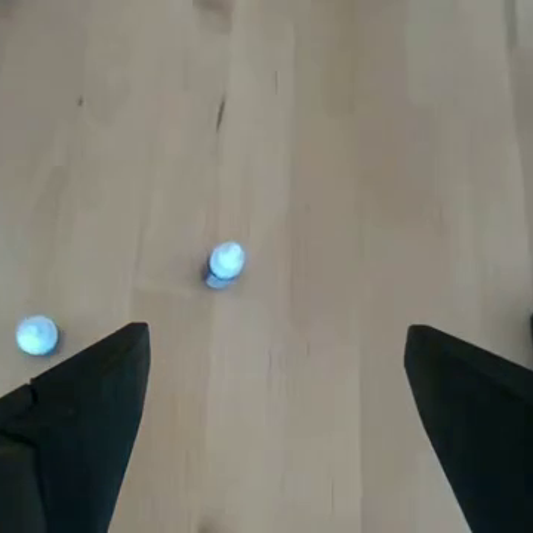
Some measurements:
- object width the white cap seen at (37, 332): 18 mm
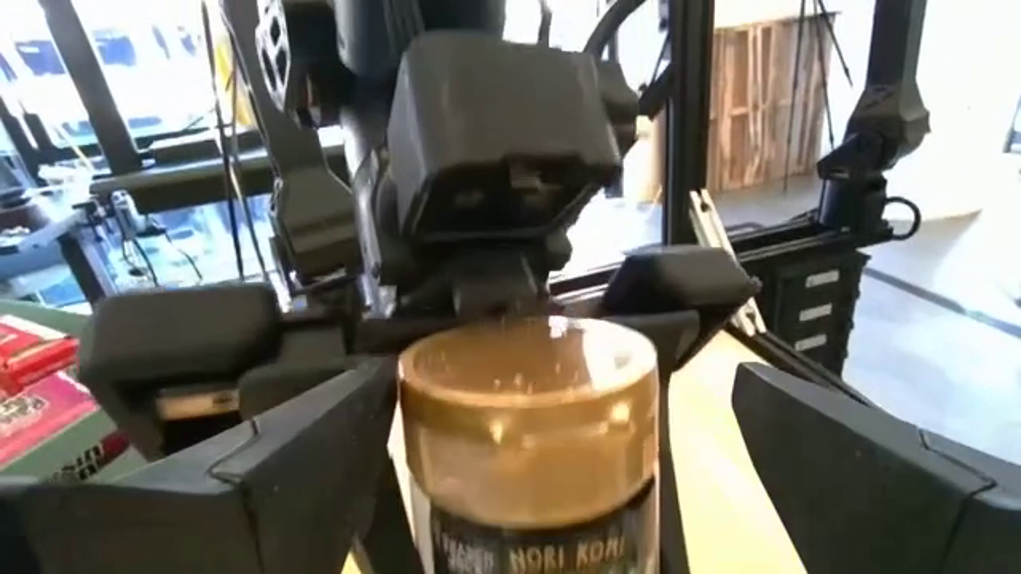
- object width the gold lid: 49 mm
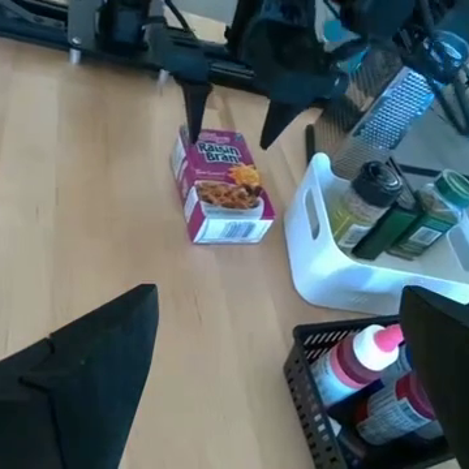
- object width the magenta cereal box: 82 mm
